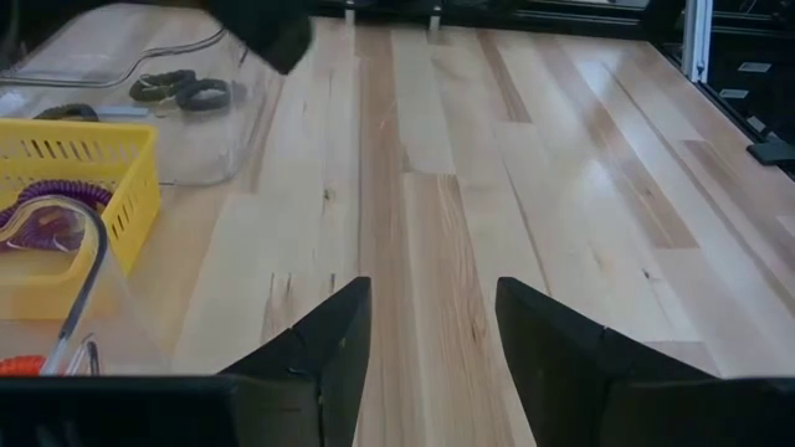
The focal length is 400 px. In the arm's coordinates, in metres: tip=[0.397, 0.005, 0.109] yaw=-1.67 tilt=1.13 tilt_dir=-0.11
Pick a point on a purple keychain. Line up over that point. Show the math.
Purple keychain: pixel (45, 234)
Where the gripper would land: (412, 443)
Gap right in the picture ≈ -0.222 m
Gap up in the picture ≈ 0.101 m
Picture right, in the arm's axes = (cos(yaw), sin(yaw)) = (cos(-1.67), sin(-1.67)) = (-0.099, -0.995)
Picture up, in the arm's axes = (-sin(yaw), cos(yaw)) = (0.995, -0.099)
Move = gap right × picture right + gap up × picture up = -0.222 × (-0.099, -0.995) + 0.101 × (0.995, -0.099) = (0.122, 0.211) m
Target = tip + move = (0.397, 0.005) + (0.122, 0.211) = (0.519, 0.216) m
Distance to move = √(0.122² + 0.211²) = 0.244 m
Lined up already (within 0.02 m)? 0.244 ≥ 0.02, so no
